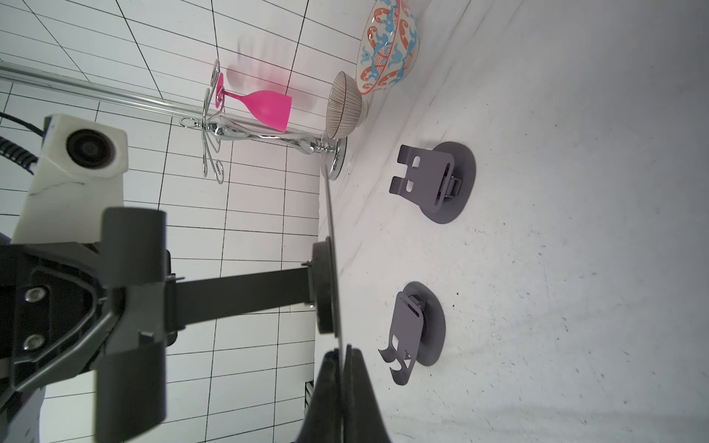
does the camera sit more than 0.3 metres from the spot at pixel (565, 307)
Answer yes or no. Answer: no
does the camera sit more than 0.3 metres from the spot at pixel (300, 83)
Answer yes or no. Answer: yes
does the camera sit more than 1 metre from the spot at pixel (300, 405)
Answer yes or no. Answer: no
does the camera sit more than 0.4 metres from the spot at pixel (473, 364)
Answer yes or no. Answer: no
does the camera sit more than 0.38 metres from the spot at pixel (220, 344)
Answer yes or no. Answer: yes
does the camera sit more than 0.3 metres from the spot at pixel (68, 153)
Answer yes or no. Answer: no
